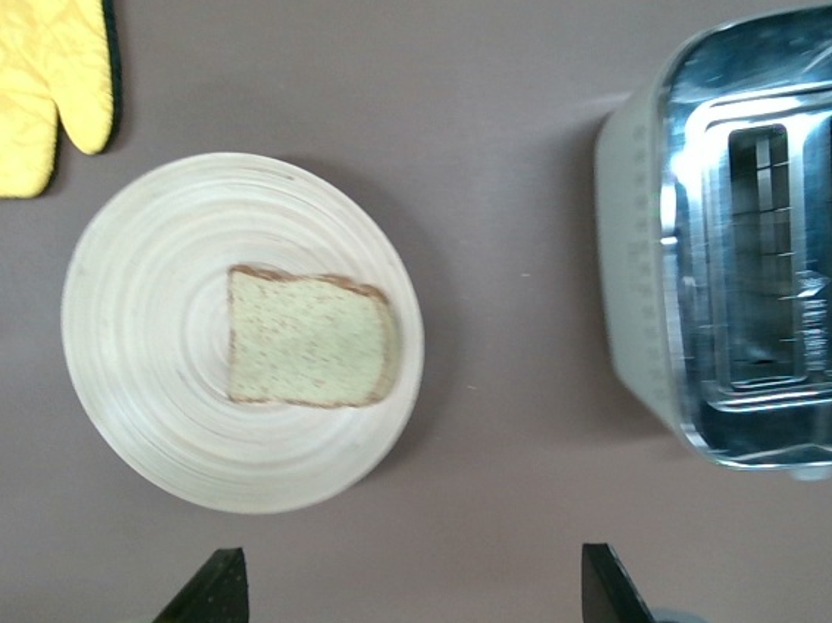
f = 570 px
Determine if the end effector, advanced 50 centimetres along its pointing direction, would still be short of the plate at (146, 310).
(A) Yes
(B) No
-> B
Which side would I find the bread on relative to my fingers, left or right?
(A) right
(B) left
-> B
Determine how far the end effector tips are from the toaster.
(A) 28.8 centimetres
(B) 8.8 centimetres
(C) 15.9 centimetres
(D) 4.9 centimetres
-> A
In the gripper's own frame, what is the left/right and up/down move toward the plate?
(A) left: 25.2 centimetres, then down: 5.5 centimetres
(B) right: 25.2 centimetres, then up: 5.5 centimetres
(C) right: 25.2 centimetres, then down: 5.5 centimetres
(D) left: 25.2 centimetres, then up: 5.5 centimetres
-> D
